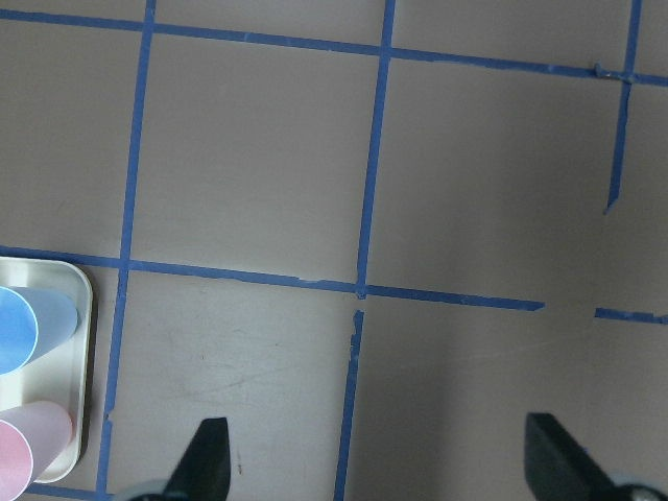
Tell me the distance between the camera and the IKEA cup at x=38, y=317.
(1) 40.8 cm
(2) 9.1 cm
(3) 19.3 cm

1

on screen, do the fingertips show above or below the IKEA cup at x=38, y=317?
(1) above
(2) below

2

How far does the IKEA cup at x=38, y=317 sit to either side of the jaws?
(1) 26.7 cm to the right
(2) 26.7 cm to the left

2

